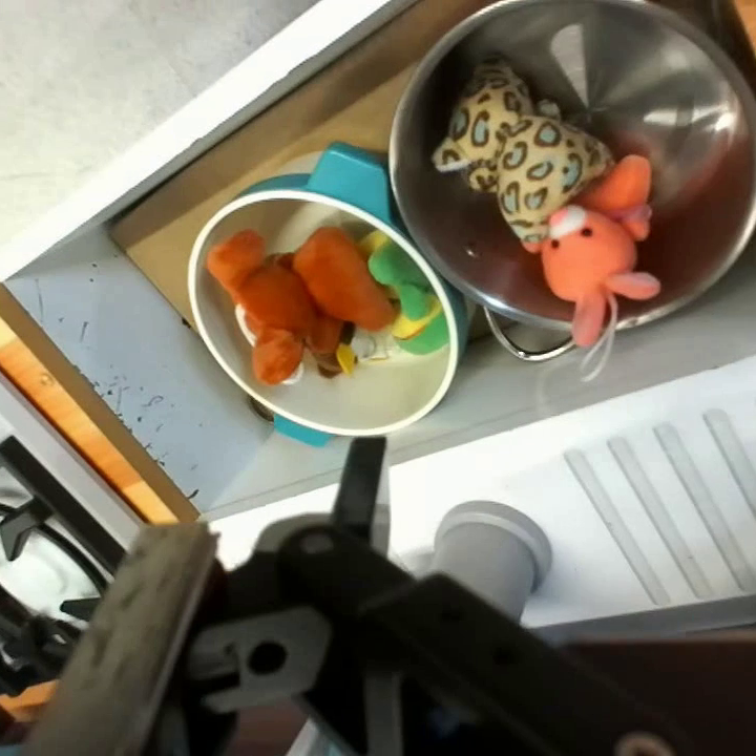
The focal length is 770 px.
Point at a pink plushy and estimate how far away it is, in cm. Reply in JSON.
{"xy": [589, 255], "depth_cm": 29.7}
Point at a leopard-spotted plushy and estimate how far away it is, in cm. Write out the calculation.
Location: (529, 159)
Edge pixels: (458, 103), (569, 199)
Span in the image = sqrt((569 - 458)**2 + (199 - 103)**2) = 147 px
Physical span ~ 5.7 cm
Distance from the camera = focal length * physical span / span in the image = 770 * 5.7 / 147 = 29.9 cm
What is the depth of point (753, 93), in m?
0.236
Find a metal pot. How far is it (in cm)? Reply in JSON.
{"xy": [641, 80], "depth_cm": 29.7}
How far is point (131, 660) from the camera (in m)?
0.086
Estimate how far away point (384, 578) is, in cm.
10.3
